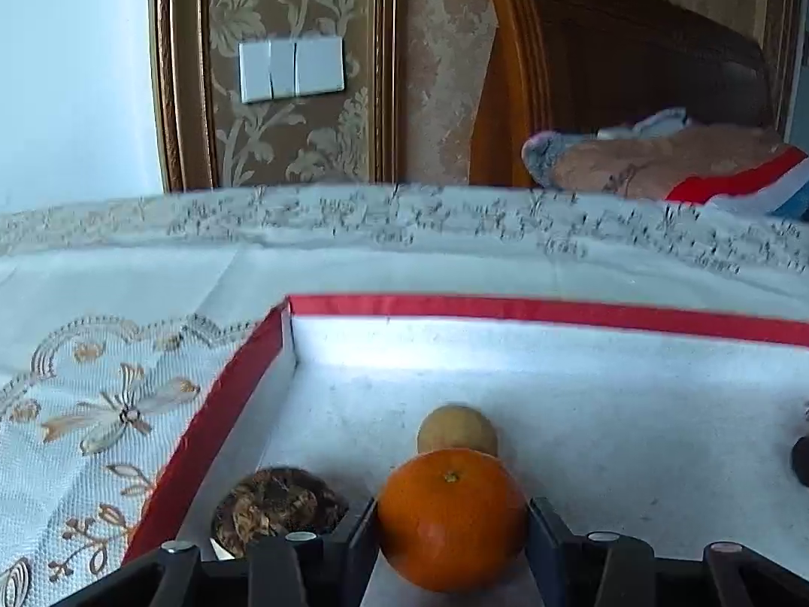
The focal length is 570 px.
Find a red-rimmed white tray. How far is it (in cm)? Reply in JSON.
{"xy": [659, 426], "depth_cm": 22.1}
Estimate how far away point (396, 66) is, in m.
0.86
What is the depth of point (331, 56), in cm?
76.1
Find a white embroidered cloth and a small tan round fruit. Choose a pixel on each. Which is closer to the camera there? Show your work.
White embroidered cloth: pixel (37, 361), depth: about 24.5 cm
Small tan round fruit: pixel (455, 426), depth: about 18.9 cm
Depths: 18.9 < 24.5
Closer to the camera: small tan round fruit
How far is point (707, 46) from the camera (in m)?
1.50
